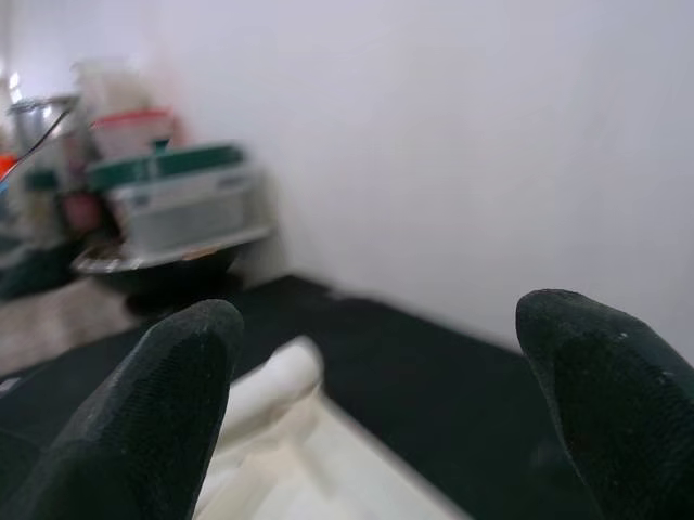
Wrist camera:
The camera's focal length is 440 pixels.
- nearest pick (pixel x=360, y=492, pixel x=170, y=329): pixel x=170, y=329
- measured depth of pixel x=249, y=404 (millimeters): 430
- distance camera to pixel x=665, y=440 (millimeters): 63
- nearer to lens (pixel x=381, y=291 / pixel x=279, y=411): pixel x=279, y=411
